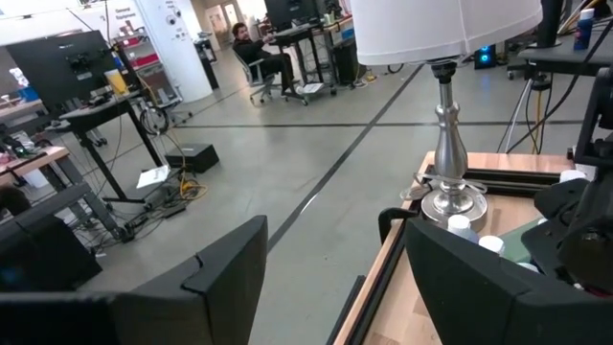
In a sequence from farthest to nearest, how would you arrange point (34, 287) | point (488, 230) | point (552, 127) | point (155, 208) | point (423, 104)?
1. point (423, 104)
2. point (155, 208)
3. point (552, 127)
4. point (34, 287)
5. point (488, 230)

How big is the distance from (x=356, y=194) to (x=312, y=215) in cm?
35.6

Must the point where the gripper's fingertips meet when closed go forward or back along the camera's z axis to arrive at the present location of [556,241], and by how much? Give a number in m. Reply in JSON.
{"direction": "forward", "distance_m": 0.191}

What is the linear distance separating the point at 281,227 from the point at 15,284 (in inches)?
64.54

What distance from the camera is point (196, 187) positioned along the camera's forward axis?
2927 millimetres

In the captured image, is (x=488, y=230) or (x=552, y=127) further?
(x=552, y=127)

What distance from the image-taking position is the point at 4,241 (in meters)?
1.843

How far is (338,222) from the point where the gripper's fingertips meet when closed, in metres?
1.946

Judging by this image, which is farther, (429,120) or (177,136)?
(177,136)

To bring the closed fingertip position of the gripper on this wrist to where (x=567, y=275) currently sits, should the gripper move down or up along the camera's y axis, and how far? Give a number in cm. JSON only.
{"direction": "down", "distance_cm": 7.2}

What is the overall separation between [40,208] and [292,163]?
188.0 cm

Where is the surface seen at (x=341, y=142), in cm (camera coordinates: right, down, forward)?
(30.8, -31.9, 297.6)

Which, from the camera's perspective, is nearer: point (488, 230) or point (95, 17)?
point (488, 230)

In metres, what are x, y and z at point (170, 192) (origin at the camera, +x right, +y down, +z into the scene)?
(-1.303, 0.154, 2.895)

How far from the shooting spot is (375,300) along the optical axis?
1.696 feet

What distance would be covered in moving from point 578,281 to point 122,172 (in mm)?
4093

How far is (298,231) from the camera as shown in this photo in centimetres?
206.5

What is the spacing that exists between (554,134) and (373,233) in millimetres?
1572

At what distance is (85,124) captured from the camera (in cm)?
241.5

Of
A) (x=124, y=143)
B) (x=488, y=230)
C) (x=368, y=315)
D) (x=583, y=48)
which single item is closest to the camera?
(x=368, y=315)

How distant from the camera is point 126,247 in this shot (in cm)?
241.0

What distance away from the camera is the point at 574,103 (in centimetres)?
250.8

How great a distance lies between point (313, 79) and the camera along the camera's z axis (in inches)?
172.47

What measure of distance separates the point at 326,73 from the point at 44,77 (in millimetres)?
3126

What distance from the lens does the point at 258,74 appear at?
4.181 meters

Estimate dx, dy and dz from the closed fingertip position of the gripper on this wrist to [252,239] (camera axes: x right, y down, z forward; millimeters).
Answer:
(-26, -1, -22)

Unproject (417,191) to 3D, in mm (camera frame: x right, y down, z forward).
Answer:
(243, 35, 697)
